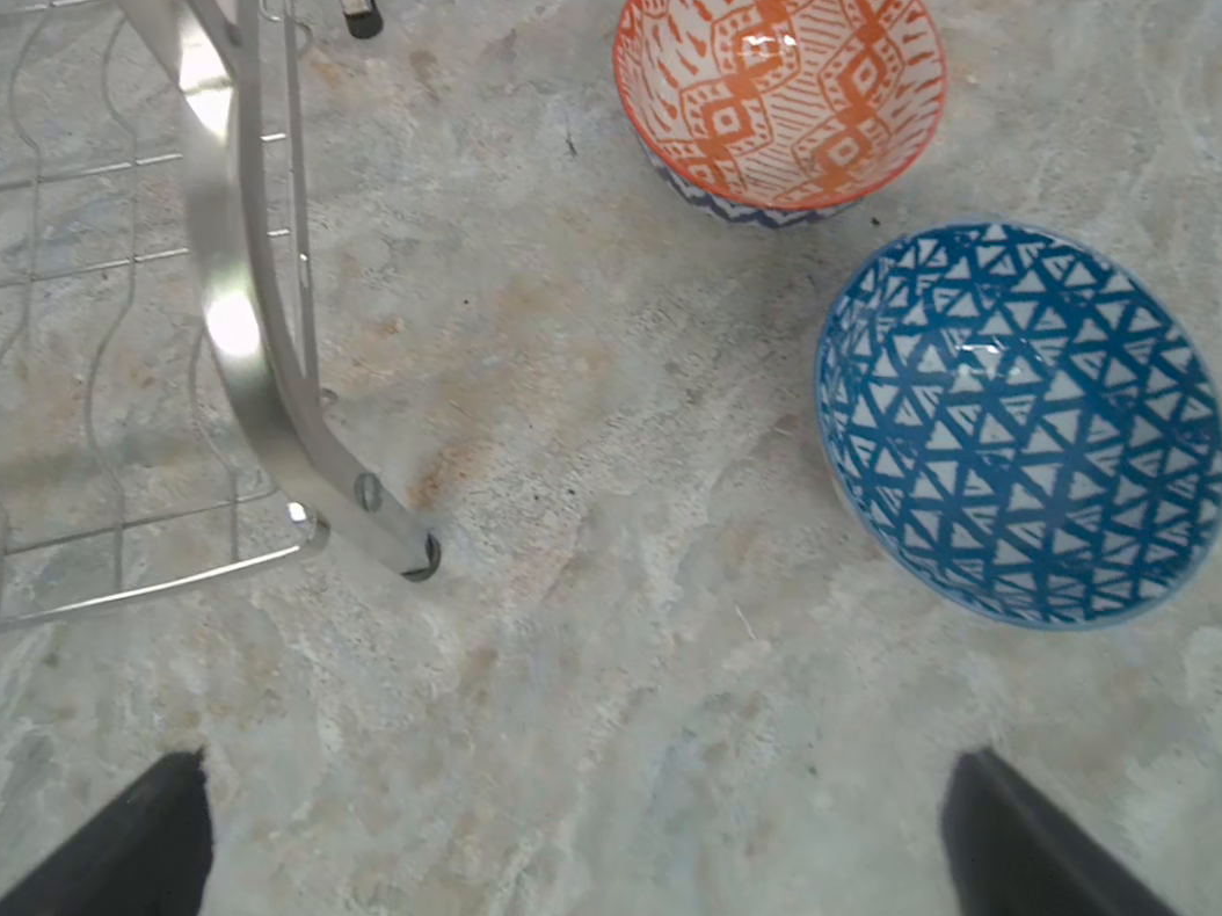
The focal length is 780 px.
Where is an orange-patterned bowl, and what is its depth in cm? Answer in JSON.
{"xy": [780, 64], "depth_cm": 32.4}
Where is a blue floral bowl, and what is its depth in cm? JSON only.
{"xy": [1012, 383], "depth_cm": 27.2}
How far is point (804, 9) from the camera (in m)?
0.313
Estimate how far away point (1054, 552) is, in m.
0.245
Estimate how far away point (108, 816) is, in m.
0.081
